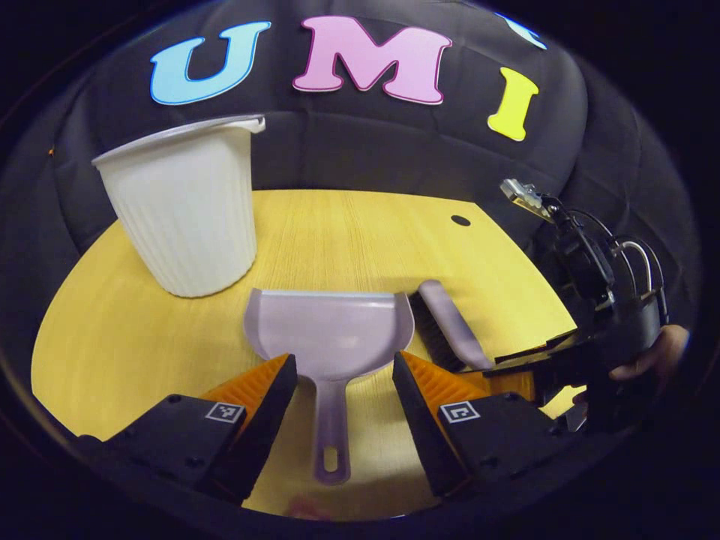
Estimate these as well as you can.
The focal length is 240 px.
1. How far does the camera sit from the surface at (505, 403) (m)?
0.073 metres or so.
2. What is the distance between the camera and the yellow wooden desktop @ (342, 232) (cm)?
About 46.4 centimetres.
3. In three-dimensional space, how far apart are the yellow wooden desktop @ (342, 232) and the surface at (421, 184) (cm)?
About 37.8 centimetres.
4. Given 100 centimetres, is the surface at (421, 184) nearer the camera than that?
yes
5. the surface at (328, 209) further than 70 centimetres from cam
no
